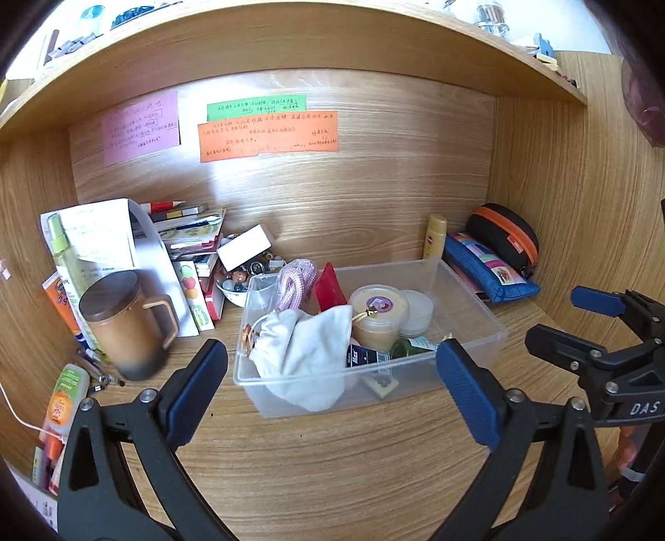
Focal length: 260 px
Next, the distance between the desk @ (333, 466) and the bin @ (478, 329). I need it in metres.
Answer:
0.212 m
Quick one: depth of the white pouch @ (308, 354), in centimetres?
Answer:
19.6 cm
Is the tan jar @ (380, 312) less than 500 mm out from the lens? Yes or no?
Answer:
yes
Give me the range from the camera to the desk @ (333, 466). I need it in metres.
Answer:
0.175 m
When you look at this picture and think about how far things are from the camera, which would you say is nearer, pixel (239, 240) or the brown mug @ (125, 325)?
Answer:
the brown mug @ (125, 325)
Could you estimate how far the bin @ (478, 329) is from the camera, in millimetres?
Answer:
252 mm
